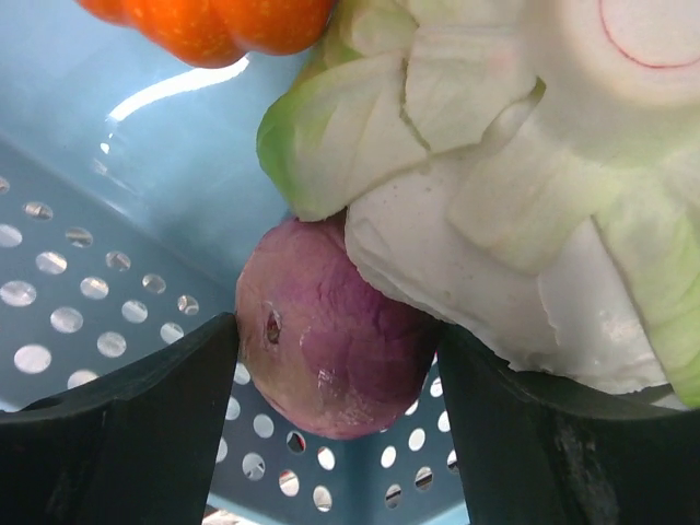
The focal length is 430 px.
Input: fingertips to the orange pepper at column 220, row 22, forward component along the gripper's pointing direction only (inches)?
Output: 0.7 in or so.
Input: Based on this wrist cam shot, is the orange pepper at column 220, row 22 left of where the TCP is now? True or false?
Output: true
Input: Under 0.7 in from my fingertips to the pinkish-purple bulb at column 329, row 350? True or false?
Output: false
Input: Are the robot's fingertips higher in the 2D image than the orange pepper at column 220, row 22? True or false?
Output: False.
